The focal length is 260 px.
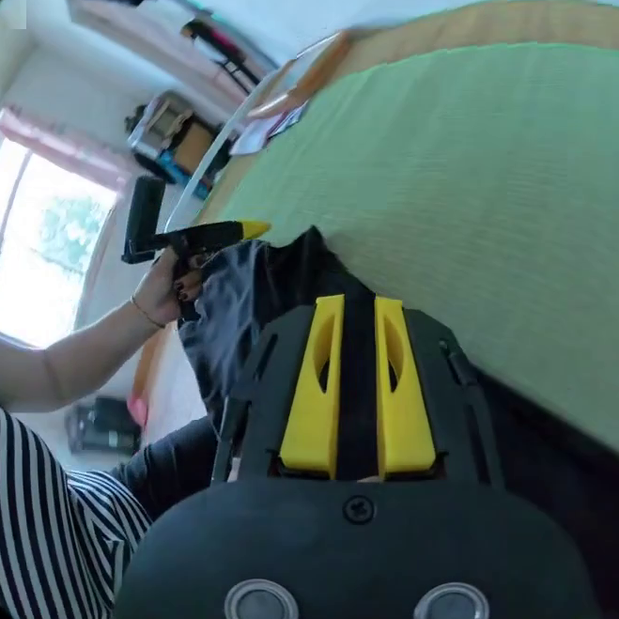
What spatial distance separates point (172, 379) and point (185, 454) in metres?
3.05

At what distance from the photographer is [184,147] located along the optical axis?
103.38 inches

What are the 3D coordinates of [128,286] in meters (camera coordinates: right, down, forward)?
(-2.880, -0.338, 3.711)

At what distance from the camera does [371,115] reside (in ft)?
1.64

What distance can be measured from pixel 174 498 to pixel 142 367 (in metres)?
4.42

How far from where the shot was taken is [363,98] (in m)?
0.55

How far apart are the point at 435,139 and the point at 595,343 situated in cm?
38.5

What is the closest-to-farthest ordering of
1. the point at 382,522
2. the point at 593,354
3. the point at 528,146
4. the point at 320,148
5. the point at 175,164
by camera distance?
the point at 382,522 → the point at 593,354 → the point at 528,146 → the point at 320,148 → the point at 175,164

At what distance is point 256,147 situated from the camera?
0.95 metres

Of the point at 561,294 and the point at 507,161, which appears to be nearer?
the point at 561,294

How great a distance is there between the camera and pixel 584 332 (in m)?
0.16

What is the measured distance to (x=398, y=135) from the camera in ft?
1.37

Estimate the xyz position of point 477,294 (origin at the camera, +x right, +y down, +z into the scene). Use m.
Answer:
(0.184, -0.017, 0.251)

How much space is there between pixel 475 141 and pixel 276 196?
0.51 metres

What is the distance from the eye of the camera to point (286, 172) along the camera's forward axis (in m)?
0.69

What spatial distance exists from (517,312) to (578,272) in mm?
81

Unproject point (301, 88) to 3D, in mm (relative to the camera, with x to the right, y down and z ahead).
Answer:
(-71, -806, 782)

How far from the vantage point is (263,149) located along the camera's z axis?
91.1 cm

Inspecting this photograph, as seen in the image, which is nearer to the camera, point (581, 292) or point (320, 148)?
point (581, 292)

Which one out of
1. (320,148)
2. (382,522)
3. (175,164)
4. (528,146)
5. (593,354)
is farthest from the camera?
(175,164)

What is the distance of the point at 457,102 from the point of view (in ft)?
1.10

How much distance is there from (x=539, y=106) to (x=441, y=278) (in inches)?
13.03

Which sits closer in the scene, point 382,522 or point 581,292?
point 382,522
